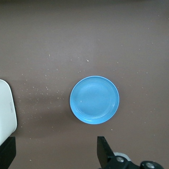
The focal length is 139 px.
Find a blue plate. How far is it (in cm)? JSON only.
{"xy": [94, 100], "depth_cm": 56.8}
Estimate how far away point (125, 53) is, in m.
0.552
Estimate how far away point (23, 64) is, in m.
0.554
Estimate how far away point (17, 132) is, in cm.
58.8
